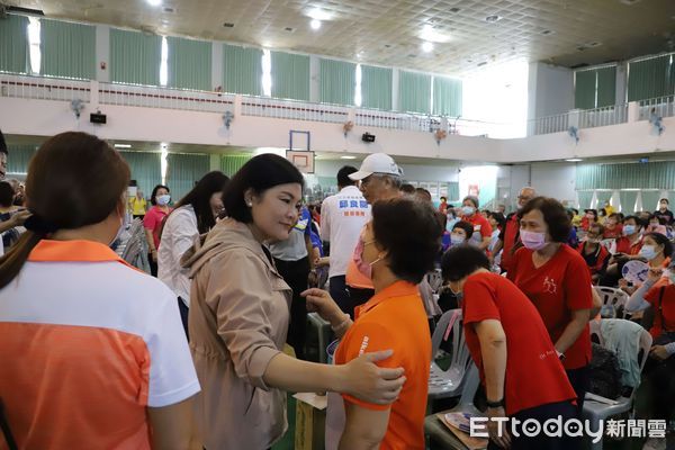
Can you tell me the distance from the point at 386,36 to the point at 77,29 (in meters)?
8.75

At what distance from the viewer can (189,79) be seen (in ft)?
48.3

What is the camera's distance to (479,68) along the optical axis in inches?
678

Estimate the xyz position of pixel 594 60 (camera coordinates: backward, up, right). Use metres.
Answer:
(-16.41, 5.64, 8.79)

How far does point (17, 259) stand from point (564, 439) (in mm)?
1761

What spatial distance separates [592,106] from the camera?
17.2 meters

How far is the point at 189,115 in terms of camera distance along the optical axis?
11594 millimetres

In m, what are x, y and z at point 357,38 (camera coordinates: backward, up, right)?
(-14.43, 5.60, 0.59)

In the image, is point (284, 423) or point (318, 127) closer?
point (284, 423)

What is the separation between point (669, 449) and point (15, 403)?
3.20 m

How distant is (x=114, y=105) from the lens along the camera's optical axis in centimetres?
1098

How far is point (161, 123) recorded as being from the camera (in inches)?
447

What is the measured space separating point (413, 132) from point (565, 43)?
18.0 ft

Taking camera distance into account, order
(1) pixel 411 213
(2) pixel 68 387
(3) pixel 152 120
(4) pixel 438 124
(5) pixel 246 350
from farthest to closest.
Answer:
(4) pixel 438 124 → (3) pixel 152 120 → (1) pixel 411 213 → (5) pixel 246 350 → (2) pixel 68 387

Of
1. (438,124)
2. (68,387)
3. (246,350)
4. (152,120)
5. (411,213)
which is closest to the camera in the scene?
(68,387)

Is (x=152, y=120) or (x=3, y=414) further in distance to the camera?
(x=152, y=120)

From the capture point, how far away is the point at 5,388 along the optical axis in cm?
80

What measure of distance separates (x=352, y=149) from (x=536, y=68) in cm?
814

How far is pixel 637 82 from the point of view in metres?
16.0

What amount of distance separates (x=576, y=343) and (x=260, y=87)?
14.7m

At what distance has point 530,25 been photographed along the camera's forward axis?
13141mm

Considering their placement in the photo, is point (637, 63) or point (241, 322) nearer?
point (241, 322)

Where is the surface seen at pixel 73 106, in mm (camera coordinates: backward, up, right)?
(-10477, 2592, -5761)
